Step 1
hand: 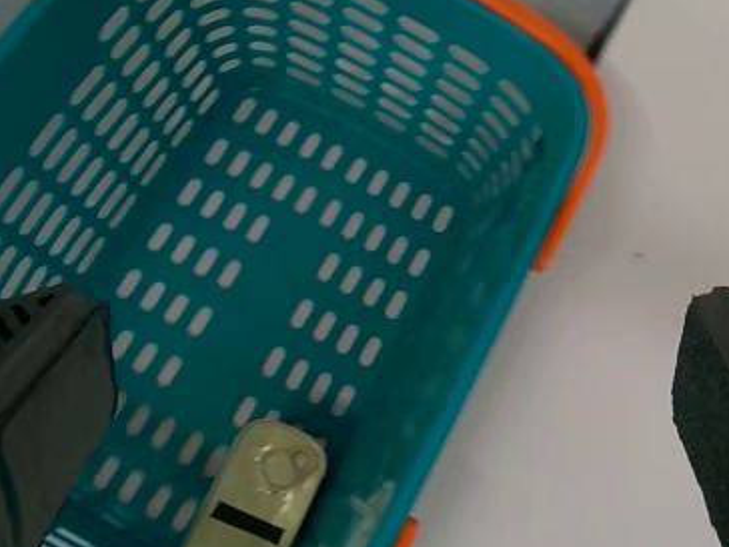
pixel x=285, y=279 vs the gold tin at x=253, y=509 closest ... The gold tin at x=253, y=509.
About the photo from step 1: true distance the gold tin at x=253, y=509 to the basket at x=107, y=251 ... 192 mm.
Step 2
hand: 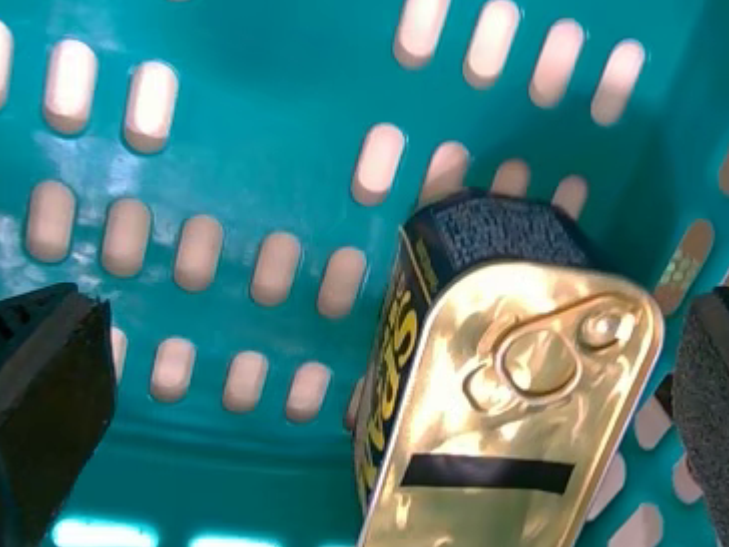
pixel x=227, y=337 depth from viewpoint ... 220 mm.
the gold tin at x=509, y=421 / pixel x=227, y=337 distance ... 82 mm.
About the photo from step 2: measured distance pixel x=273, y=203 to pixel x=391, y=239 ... 33 mm.
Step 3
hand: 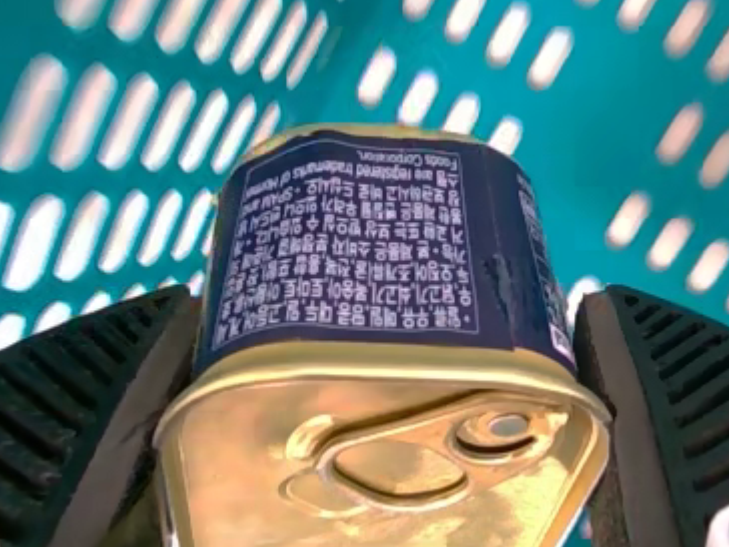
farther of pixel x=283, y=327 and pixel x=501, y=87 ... Pixel x=501, y=87.
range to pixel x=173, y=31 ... 196 mm.
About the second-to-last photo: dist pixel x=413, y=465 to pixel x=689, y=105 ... 111 mm.
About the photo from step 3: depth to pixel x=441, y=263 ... 102 mm.
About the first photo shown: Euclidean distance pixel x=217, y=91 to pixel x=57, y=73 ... 173 mm.
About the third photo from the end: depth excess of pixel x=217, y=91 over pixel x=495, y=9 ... 161 mm.
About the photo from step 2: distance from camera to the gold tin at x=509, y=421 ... 182 mm.
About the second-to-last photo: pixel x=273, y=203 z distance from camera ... 203 mm.
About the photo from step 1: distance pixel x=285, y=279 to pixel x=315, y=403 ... 88 mm.
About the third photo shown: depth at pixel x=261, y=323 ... 96 mm.
